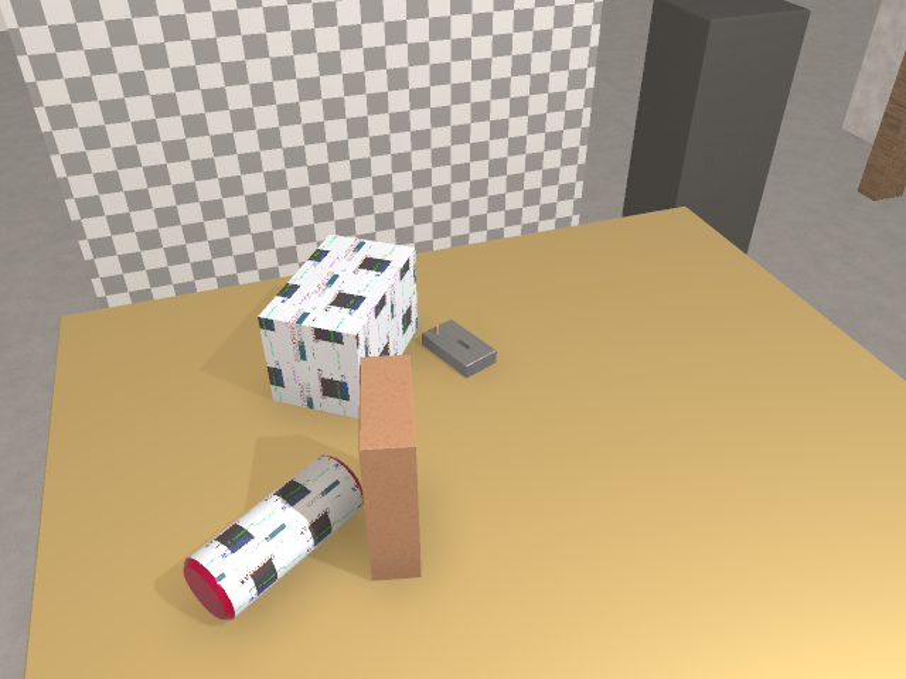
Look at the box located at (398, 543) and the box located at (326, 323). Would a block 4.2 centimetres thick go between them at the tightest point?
yes
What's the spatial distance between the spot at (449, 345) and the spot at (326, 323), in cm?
15.4
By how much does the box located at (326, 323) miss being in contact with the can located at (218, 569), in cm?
8.7
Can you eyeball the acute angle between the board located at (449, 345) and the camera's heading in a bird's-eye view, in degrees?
40
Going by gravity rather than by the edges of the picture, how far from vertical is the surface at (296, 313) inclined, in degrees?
90
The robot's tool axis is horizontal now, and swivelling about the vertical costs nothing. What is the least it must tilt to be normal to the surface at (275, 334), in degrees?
0
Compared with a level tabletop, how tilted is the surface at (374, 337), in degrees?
90
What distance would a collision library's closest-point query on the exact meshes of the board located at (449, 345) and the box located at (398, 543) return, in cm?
14.3
